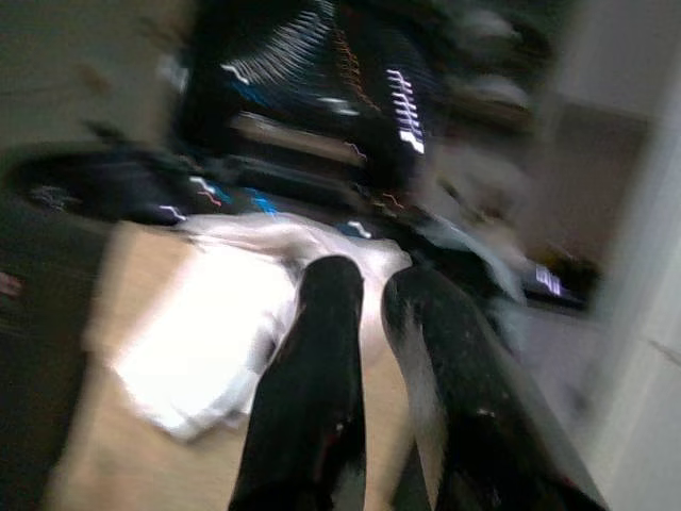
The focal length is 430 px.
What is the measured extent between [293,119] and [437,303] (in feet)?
2.123

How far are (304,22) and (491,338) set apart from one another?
2.380 ft

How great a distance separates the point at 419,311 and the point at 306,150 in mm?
660

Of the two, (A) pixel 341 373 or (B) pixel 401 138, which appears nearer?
(A) pixel 341 373

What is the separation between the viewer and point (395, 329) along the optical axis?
90mm

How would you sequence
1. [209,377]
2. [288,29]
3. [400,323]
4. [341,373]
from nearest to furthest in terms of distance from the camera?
[341,373], [400,323], [209,377], [288,29]

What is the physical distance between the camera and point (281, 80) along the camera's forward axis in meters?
0.673

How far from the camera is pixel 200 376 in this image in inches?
12.23

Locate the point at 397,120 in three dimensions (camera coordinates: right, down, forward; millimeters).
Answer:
(93, -212, 699)

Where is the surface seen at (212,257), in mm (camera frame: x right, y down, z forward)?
(-95, 5, 318)

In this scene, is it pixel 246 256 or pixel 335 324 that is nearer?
pixel 335 324

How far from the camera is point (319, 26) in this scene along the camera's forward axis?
0.686 meters

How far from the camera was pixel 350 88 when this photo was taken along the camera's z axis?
685 mm

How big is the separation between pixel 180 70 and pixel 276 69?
153mm

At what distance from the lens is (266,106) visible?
67.7cm

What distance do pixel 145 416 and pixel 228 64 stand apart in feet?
1.790

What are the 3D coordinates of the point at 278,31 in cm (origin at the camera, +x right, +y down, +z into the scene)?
(-9.9, -34.7, 67.7)

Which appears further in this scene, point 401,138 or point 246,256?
point 401,138

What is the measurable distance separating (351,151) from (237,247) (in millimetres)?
425

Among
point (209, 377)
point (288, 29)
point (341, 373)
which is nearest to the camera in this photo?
point (341, 373)

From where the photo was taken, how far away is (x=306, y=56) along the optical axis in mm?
678

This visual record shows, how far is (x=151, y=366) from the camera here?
0.314 m

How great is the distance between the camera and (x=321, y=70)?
26.73 inches
